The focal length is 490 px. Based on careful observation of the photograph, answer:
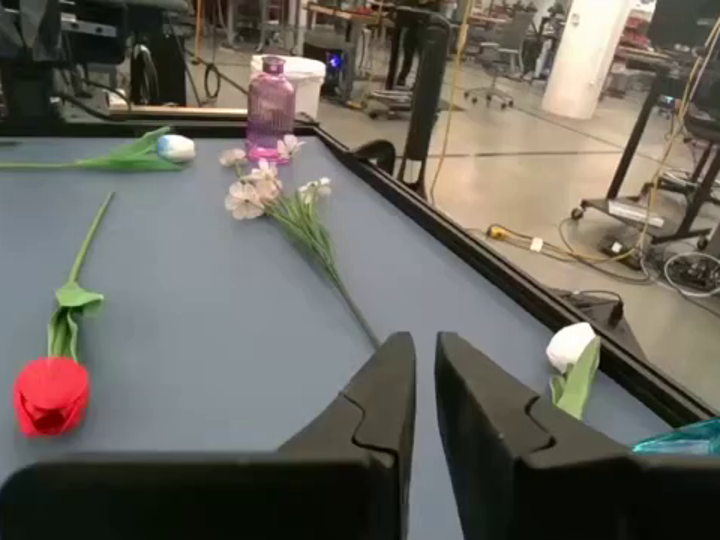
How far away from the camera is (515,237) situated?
2498 mm

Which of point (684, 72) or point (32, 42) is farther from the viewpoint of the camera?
point (684, 72)

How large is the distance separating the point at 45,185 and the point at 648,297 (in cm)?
242.8

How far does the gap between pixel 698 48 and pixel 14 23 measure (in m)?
2.833

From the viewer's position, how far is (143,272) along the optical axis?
0.351 metres

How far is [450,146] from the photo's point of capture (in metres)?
3.588

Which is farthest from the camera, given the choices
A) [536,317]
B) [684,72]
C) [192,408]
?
[684,72]

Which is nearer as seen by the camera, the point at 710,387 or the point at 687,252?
the point at 710,387

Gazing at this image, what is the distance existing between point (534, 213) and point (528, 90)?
2967 millimetres

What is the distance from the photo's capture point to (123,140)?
1.883 feet

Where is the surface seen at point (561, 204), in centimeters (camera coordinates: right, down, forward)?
(128.8, -41.6, 303.6)

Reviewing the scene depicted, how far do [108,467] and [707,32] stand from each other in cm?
306.4

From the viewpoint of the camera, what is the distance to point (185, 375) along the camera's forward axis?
10.76 inches

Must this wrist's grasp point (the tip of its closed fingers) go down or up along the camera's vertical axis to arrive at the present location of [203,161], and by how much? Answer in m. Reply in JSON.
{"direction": "up", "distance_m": 0.140}

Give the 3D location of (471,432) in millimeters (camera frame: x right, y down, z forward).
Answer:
(19, 27, 79)

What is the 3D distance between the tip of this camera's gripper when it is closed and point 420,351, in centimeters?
21.7

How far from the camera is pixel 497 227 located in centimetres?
254.5

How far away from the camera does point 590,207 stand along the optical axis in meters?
3.037

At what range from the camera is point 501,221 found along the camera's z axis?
264.9 cm

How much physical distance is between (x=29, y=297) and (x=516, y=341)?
324mm

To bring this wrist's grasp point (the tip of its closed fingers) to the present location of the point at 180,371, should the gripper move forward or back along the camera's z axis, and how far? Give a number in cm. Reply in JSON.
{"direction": "forward", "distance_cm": 16.8}

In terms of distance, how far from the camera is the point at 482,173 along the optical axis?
10.888 feet

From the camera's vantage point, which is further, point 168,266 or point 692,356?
point 692,356

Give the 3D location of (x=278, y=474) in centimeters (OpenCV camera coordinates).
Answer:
(-0.6, 1.4, 3.4)

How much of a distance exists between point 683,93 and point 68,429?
309.4 cm

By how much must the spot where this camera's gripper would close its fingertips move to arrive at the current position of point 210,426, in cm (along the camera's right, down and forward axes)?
(-9.0, 6.0, 13.8)

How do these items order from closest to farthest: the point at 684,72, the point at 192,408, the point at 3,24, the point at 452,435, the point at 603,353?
1. the point at 452,435
2. the point at 192,408
3. the point at 603,353
4. the point at 3,24
5. the point at 684,72
